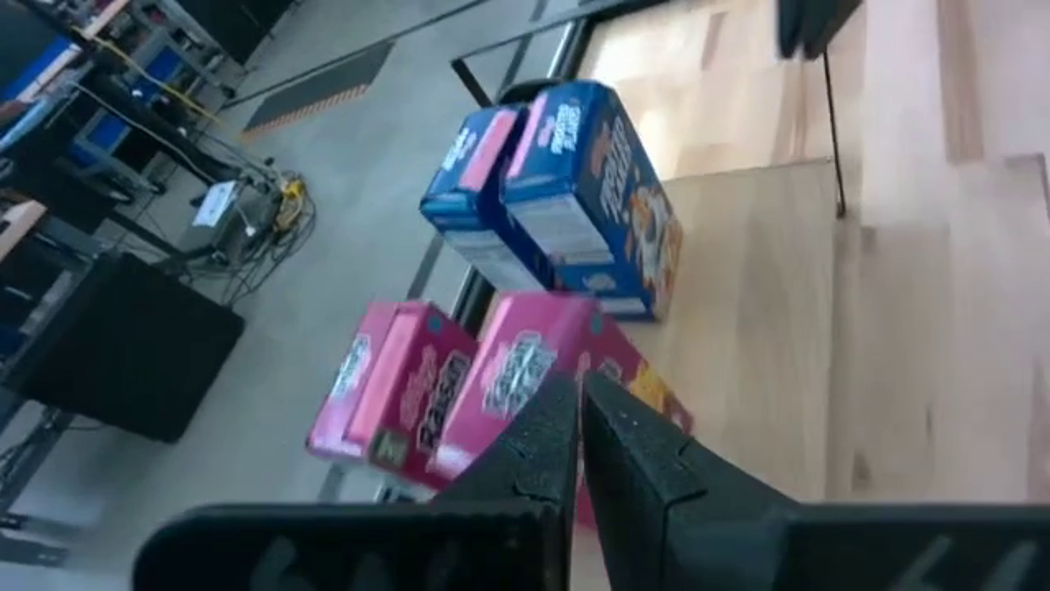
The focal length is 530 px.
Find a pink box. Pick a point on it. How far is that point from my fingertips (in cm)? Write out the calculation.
Where the fingertips would meet: pixel (579, 393), depth: about 11.0 cm
Pink box: pixel (402, 370), depth: about 22.1 cm
Forward = object depth - fingertip depth = 22.1 - 11.0 = 11.1 cm
Right of the fingertips: about -6.3 cm
Down from the fingertips: about 1.0 cm
Straight-line distance = sqrt(forward^2 + right^2 + down^2) = sqrt(11.1^2 + (-6.3)^2 + 1.0^2) = 12.8 cm
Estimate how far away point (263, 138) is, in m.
3.743
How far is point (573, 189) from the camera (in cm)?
23.1
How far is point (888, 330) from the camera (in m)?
0.291
